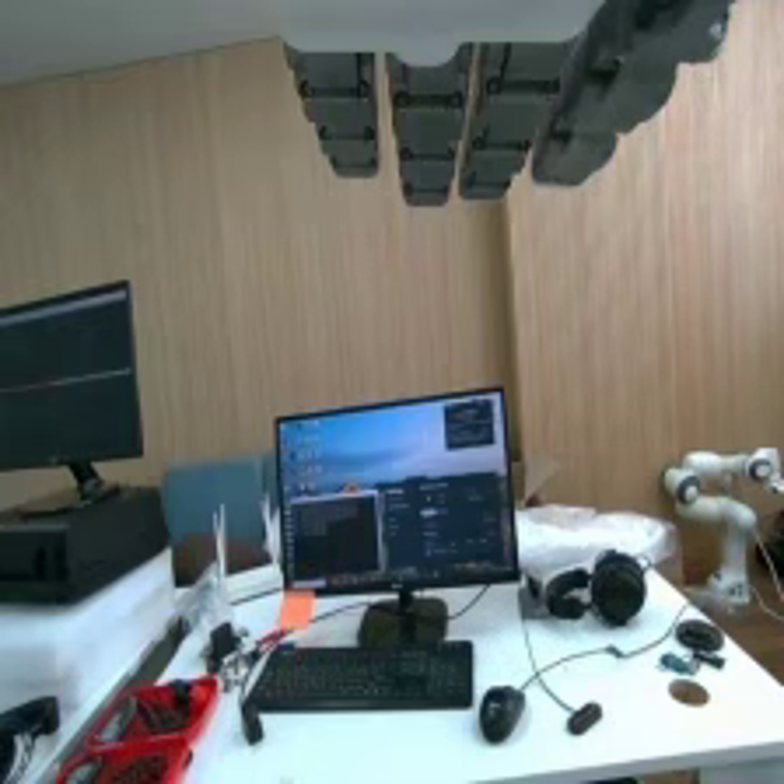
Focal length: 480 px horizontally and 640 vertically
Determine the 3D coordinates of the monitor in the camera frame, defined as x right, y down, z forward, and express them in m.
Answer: (0.016, 0.179, 1.089)
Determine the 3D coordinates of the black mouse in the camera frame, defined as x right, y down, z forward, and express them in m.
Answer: (0.175, 0.395, 0.793)
